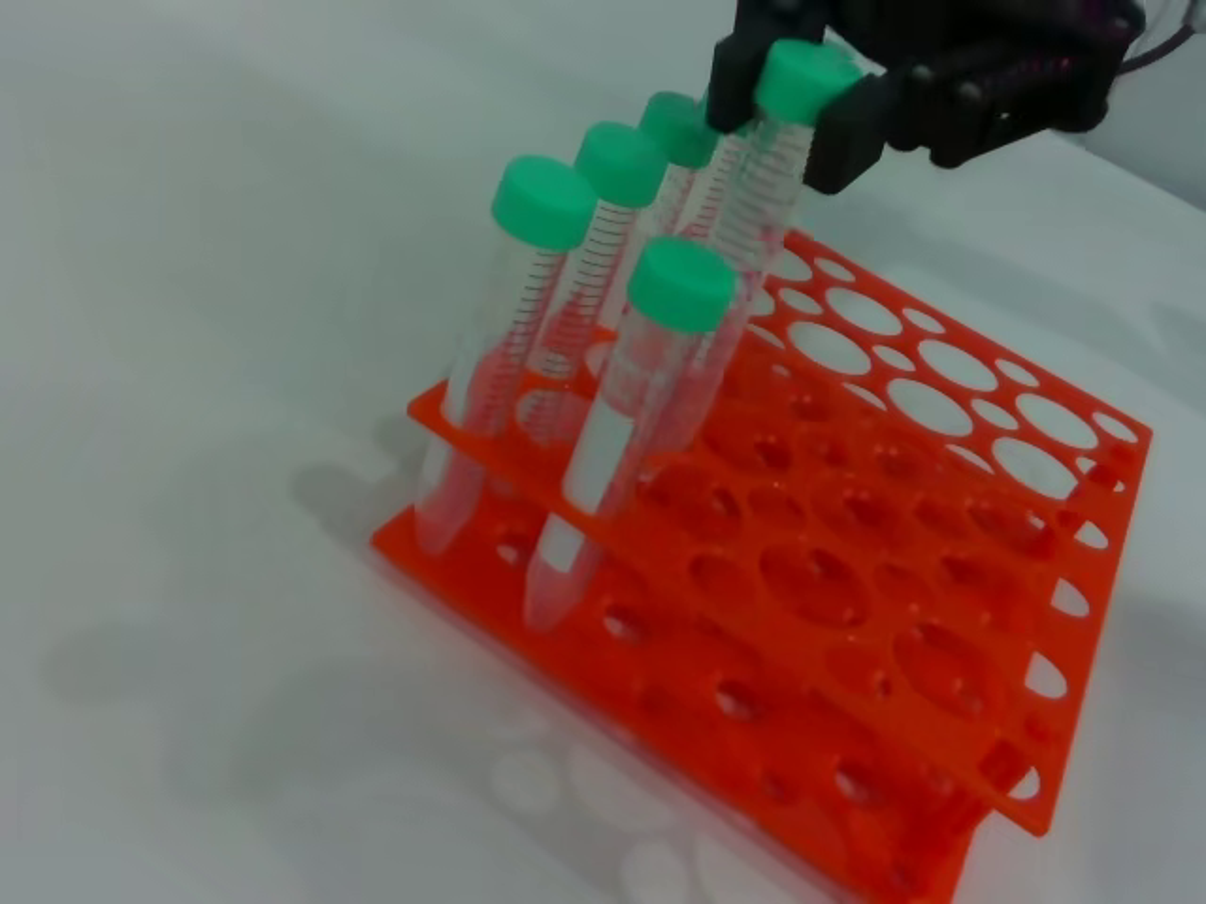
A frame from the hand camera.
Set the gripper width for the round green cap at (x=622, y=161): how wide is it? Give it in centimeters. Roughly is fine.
~2 cm
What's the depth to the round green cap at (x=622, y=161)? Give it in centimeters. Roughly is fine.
~26 cm
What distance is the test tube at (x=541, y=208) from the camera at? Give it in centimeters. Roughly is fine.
~23 cm
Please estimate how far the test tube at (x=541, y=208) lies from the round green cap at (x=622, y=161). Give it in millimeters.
~37 mm
